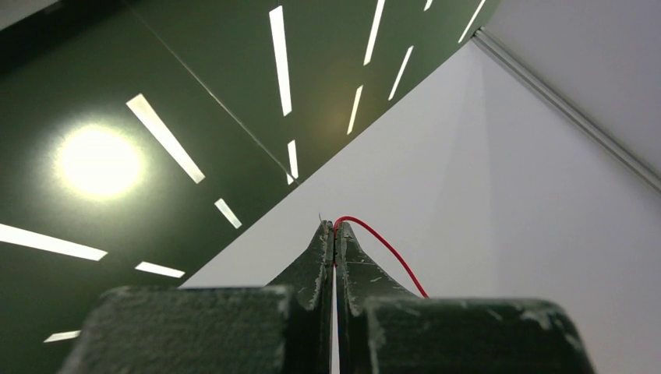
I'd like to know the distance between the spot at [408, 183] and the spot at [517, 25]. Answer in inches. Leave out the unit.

20.0

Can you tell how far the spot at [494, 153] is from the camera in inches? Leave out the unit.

33.7

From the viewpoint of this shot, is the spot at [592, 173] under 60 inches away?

yes

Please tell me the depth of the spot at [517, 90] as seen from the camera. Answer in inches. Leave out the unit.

36.1

